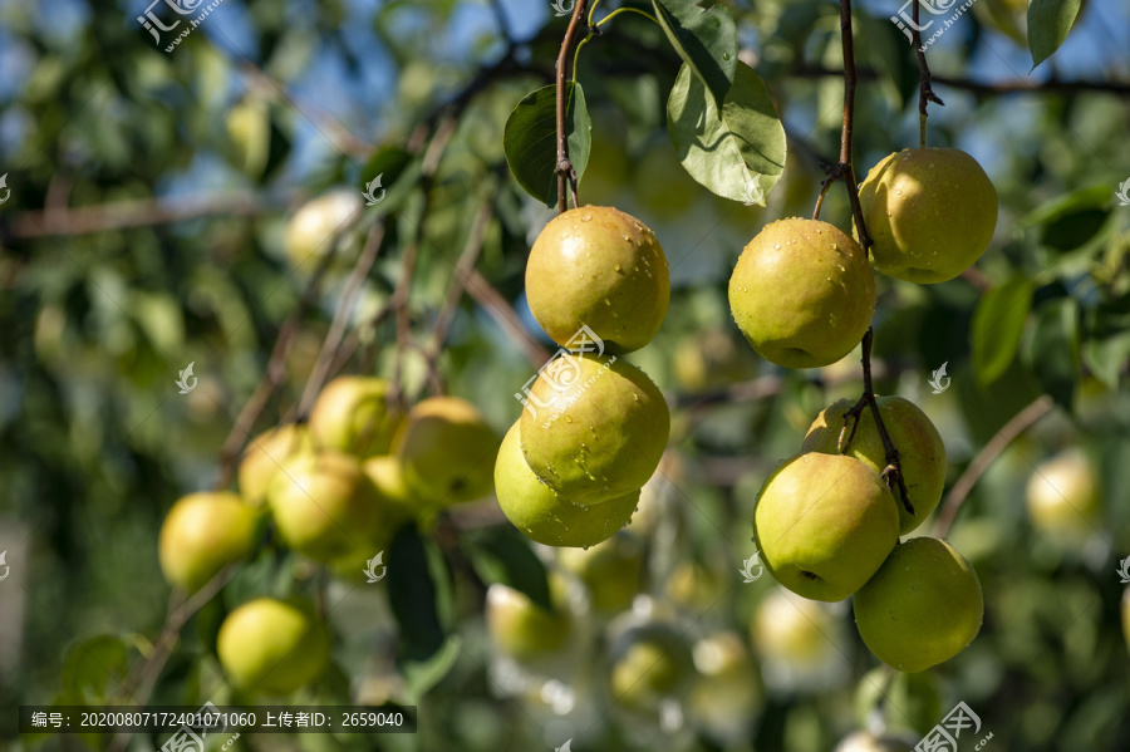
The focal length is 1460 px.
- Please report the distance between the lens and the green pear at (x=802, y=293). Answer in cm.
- 58.2 cm
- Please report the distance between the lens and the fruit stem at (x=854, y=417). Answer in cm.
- 61.7 cm
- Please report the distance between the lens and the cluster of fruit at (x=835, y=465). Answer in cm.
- 59.2 cm
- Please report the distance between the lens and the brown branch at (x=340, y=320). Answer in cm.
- 98.3 cm
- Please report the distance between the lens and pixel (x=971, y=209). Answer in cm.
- 61.6 cm
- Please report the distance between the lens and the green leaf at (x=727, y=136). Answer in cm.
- 63.2 cm
